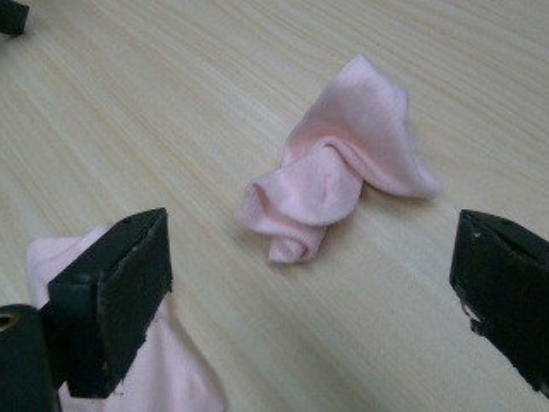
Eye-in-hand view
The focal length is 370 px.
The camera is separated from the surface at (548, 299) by 6.5 centimetres.
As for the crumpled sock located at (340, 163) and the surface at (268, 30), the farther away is the surface at (268, 30).
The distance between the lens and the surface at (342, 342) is 16.6 centimetres.
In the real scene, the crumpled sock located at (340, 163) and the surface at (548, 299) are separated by 12.3 centimetres, point to point.
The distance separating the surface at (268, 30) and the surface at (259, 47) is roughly 1.7 centimetres.
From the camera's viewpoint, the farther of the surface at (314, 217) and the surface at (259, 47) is the surface at (259, 47).
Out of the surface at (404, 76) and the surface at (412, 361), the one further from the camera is the surface at (404, 76).
